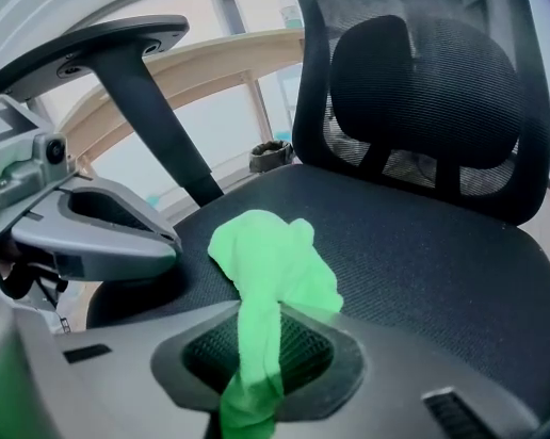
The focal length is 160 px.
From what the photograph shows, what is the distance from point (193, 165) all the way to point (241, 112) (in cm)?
125.5

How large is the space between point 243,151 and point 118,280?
151.2 centimetres

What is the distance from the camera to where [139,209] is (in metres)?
0.096

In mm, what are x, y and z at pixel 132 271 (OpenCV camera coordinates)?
(-83, 30, 71)

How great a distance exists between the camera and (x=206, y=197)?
0.794 feet

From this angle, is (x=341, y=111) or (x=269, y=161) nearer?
(x=341, y=111)

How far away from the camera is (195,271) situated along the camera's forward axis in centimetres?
13.0

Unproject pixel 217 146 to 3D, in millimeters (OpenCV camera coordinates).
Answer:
(-482, -634, 1263)

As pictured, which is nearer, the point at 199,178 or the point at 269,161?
the point at 199,178

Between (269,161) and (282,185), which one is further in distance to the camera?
(269,161)

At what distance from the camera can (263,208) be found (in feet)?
0.639

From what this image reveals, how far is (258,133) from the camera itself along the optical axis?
1.360 m

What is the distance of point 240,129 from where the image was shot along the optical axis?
125.8 cm

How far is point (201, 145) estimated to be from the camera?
1.187 metres

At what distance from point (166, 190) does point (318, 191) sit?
4.722 feet

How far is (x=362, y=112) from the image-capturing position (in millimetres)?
225

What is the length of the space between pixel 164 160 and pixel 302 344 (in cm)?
24.8
